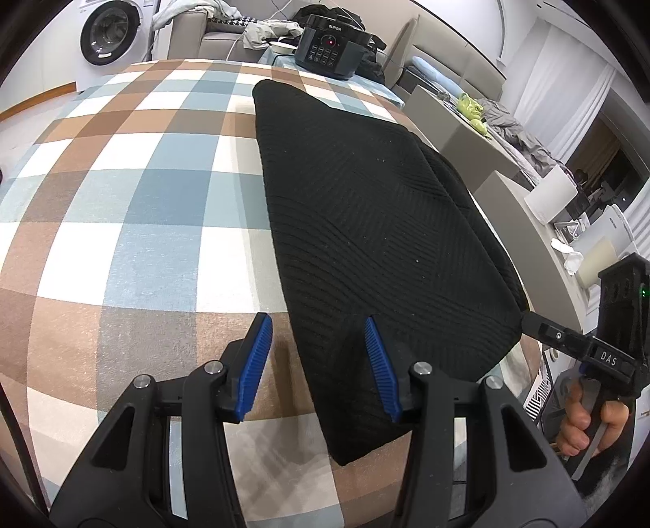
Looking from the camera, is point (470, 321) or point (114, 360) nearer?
point (114, 360)

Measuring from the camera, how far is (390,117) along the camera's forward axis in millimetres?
509

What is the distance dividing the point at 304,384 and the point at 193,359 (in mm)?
70

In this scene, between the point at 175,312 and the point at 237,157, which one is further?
the point at 237,157

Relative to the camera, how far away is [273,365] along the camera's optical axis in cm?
14.5

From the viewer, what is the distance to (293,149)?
0.207 metres

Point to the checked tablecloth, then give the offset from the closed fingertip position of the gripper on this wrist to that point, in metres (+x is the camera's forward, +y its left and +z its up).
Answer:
(134, 211), offset (0.032, 0.148, 0.073)

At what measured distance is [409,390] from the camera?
6.9 cm

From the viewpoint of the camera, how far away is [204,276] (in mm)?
160

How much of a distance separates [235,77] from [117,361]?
1.604 ft

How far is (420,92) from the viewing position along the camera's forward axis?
870mm

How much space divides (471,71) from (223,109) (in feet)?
11.161

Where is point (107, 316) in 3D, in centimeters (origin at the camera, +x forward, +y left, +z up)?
(11.7, 13.5, -3.7)

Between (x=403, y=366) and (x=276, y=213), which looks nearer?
(x=403, y=366)

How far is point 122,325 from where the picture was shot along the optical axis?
11.9cm

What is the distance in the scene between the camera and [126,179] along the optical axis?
174 mm

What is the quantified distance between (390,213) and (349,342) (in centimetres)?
12.2

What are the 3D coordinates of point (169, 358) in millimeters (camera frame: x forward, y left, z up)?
(123, 88, -60)
